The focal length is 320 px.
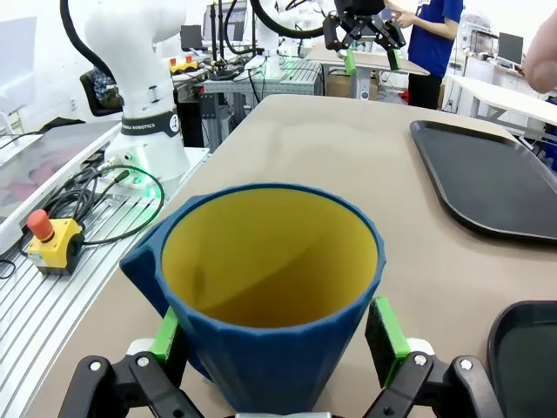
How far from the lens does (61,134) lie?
2.685 feet

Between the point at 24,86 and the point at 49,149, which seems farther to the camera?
the point at 24,86

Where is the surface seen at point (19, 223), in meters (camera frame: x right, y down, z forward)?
(-0.515, 0.012, 0.469)

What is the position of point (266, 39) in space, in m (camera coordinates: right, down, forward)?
(-0.066, -0.928, 1.462)

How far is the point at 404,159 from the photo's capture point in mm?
434

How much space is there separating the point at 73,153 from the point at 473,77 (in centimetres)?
394.8

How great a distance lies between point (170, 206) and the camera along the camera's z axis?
1.095ft

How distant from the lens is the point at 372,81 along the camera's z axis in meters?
3.09

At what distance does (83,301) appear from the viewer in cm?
38.9

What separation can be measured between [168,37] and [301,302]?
0.63m

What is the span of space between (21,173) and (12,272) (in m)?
0.34

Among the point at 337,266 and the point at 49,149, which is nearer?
the point at 337,266

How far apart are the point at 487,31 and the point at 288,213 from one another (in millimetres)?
5122

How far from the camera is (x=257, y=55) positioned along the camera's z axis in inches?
61.14

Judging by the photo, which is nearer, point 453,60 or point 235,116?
point 235,116

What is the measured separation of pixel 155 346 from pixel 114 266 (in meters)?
0.42

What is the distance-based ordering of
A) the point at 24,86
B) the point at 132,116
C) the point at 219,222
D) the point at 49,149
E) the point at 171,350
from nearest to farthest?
the point at 171,350 < the point at 219,222 < the point at 132,116 < the point at 49,149 < the point at 24,86

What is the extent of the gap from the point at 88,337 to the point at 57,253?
0.920 feet

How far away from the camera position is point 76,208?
1.646ft

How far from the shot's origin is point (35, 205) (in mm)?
512

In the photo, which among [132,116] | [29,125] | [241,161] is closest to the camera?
[241,161]

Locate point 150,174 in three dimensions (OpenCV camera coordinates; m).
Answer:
(-0.263, -0.087, 0.599)

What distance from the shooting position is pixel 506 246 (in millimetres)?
275
